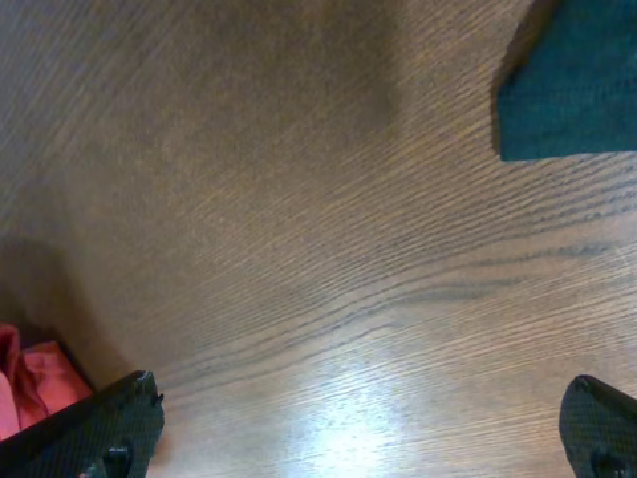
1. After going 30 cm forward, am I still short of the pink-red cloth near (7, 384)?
Nope.
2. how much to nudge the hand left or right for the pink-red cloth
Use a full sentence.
Laterally, the pink-red cloth lies away from the gripper tips by 24.8 cm to the left.
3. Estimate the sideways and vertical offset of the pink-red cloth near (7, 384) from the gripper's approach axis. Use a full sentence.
The sideways and vertical offset from the gripper's axis to the pink-red cloth near (7, 384) is 24.8 cm to the left and 14.6 cm down.
